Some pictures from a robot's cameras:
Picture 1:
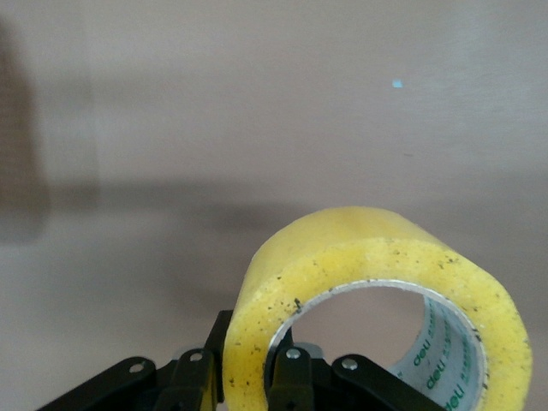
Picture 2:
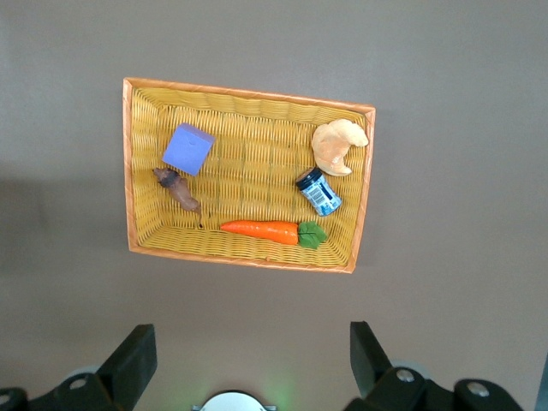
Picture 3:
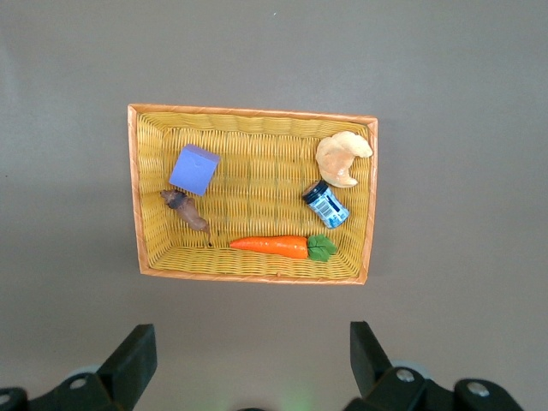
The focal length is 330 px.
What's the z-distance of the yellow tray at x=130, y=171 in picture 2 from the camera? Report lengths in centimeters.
52.9 centimetres
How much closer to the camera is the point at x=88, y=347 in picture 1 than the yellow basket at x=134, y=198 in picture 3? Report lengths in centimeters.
14.1 centimetres
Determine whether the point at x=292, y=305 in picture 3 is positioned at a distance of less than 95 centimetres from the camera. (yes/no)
Yes
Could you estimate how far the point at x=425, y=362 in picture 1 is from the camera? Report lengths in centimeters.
15.9 centimetres
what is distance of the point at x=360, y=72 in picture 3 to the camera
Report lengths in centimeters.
56.4 centimetres
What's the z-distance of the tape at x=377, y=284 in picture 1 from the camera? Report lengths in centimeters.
11.4 centimetres
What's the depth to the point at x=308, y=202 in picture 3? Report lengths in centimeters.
57.4 centimetres
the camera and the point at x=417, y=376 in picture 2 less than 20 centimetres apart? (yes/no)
Yes
